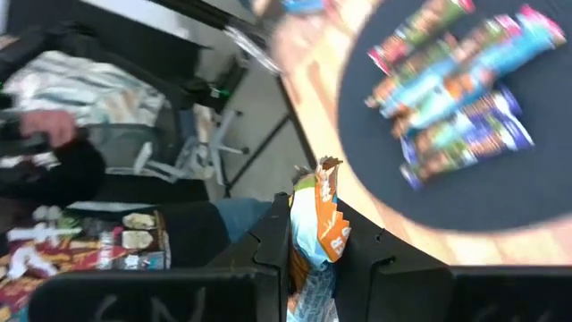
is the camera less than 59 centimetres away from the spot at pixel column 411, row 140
yep

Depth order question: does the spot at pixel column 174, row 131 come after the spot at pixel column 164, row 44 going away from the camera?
nope

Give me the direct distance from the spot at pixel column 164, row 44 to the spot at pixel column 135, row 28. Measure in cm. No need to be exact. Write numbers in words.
thirty-one centimetres

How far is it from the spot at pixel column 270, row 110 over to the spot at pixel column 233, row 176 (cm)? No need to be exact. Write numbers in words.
seventy centimetres

